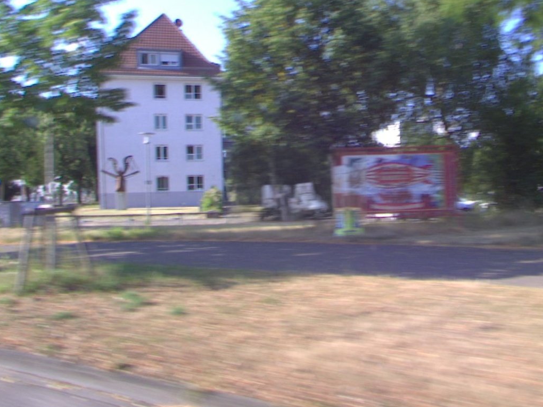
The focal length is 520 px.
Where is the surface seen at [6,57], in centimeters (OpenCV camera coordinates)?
(-362, -196, 795)

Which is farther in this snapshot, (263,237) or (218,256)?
(263,237)

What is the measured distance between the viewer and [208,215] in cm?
3567

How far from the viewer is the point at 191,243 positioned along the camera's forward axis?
14.7m

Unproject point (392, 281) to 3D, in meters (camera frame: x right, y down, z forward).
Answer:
(1.86, 1.16, 7.87)

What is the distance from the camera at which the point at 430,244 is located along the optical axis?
38.7 ft

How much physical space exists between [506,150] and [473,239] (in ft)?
34.9

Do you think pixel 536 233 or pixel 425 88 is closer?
pixel 536 233

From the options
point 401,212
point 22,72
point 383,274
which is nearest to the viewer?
point 383,274

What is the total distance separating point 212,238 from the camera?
50.3 feet

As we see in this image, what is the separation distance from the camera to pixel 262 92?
14669 mm

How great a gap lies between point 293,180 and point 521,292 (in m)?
11.8

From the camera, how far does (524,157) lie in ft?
67.8

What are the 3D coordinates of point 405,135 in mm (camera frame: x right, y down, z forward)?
(4986, -2409, 18848)

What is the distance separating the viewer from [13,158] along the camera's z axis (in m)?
59.1

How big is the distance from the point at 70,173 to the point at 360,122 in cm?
7348

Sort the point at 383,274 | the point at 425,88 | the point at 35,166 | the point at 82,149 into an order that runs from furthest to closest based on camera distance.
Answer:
the point at 82,149, the point at 35,166, the point at 425,88, the point at 383,274

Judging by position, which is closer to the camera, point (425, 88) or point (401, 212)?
point (401, 212)

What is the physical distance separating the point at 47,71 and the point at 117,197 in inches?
1555

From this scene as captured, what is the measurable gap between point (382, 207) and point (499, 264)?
18.7ft

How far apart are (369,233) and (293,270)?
506 cm

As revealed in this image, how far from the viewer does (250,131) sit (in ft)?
56.1

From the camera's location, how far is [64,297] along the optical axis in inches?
308
